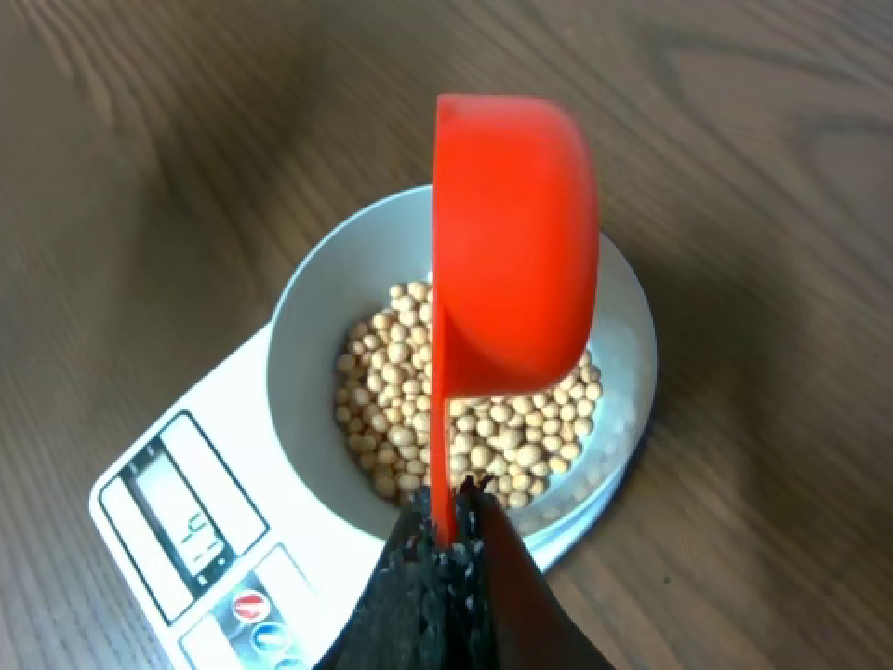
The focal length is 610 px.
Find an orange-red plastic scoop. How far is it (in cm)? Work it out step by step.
Pixel: (512, 174)
Endpoints: (433, 319), (590, 321)
Apparent size = √((590 - 433)² + (321 - 319)²) = 157 px
Actual size ≈ 2.7 cm
Depth = focal length × actual size / apparent size = 610 × 2.7 / 157 = 10.5 cm
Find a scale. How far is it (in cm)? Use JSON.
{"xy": [244, 564], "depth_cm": 23.3}
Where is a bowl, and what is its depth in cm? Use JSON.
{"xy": [373, 254], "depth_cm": 21.9}
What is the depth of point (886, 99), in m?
0.288
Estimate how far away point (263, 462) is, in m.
0.243
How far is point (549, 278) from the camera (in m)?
0.096
